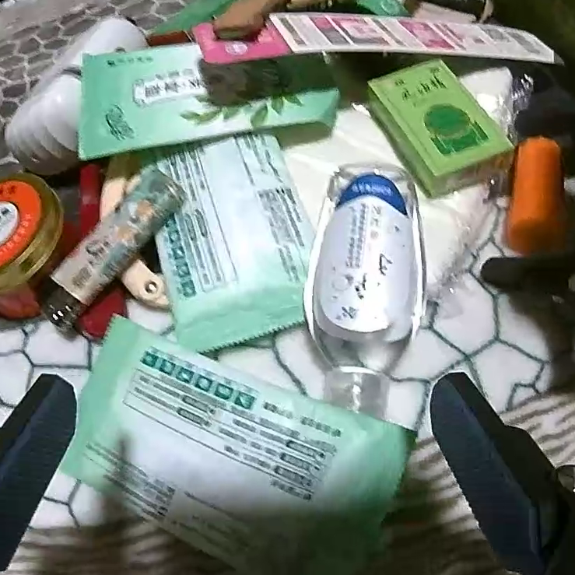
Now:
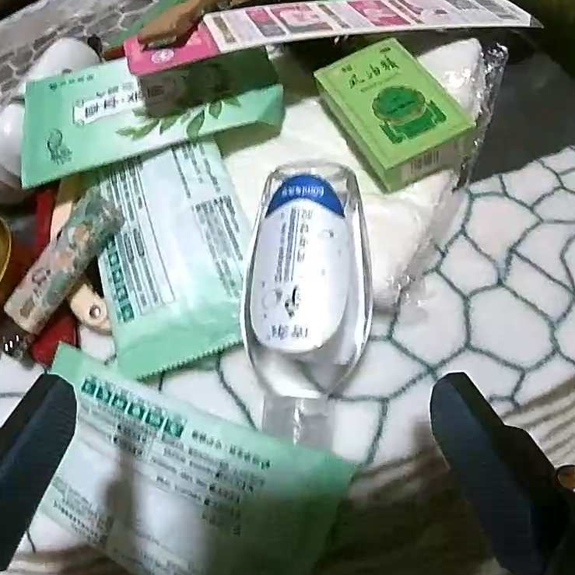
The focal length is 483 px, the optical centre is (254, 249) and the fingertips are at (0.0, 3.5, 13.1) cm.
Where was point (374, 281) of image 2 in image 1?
[427, 275]
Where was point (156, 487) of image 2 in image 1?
[223, 456]
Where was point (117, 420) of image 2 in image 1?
[182, 392]
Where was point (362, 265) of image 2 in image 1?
[420, 260]
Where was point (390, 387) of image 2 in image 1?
[432, 370]
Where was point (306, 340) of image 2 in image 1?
[374, 321]
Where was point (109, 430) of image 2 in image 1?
[172, 402]
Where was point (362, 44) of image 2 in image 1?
[411, 61]
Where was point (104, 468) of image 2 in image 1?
[164, 440]
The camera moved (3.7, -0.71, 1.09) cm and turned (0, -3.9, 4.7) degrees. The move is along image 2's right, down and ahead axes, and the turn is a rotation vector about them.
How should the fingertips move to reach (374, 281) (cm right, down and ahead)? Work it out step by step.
In image 1: (427, 275)
Lens distortion: small
With the camera's turn undone = (427, 275) rotated by (0, 3.9, -4.7) degrees = (467, 260)
Parallax in x = 467 - 374 = 93 px
Pixels from centre = 467 - 254 = 213 px
Depth = (focal length × move right - pixels from centre × move ahead) / parallax = (483 × 3.7 - 213 × 1.09) / 93 = (1787.1 - 232.17) / 93 = 1554.93 / 93 = 16.7 cm
Right of the camera = (x - centre x) × depth / focal length = (374 - 254) × 16.7 / 483 = 4.1 cm
Down from the camera = (y - centre y) × depth / focal length = (281 - 249) × 16.7 / 483 = 1.1 cm
Offset = (right, down, depth) - fingertips = (4.1, 1.1, 16.7) - (0.0, 3.5, 13.1) = (4.1, -2.4, 3.6) cm
If I closed now, would that point be between the fingertips? no
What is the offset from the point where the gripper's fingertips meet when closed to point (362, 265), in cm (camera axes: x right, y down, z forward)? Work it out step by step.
In image 1: (420, 260)
Lens distortion: small
With the camera's turn undone = (420, 260) rotated by (0, 3.9, -4.7) degrees = (458, 245)
Parallax in x = 458 - 362 = 96 px
Pixels from centre = 458 - 254 = 204 px
Depth = (focal length × move right - pixels from centre × move ahead) / parallax = (483 × 3.7 - 204 × 1.09) / 96 = (1787.1 - 222.36) / 96 = 1564.74 / 96 = 16.3 cm
Right of the camera = (x - centre x) × depth / focal length = (362 - 254) × 16.3 / 483 = 3.6 cm
Down from the camera = (y - centre y) × depth / focal length = (265 - 249) × 16.3 / 483 = 0.5 cm
Offset = (right, down, depth) - fingertips = (3.6, 0.5, 16.3) - (0.0, 3.5, 13.1) = (3.6, -3.0, 3.2) cm
If I closed now, would that point be between the fingertips? no
